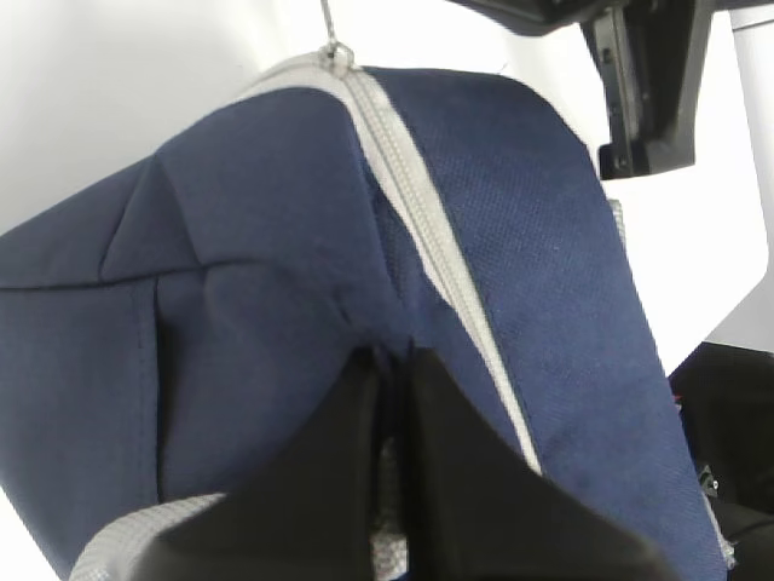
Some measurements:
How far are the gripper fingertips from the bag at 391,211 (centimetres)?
4.7 cm
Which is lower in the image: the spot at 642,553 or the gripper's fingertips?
the spot at 642,553
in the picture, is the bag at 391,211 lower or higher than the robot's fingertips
higher
